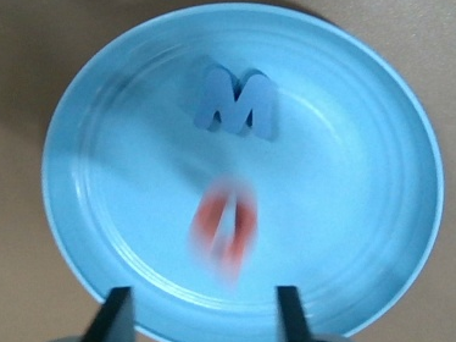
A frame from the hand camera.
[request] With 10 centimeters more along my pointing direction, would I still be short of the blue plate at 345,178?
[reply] No
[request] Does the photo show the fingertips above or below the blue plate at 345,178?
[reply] Below
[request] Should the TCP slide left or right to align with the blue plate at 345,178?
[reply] Right
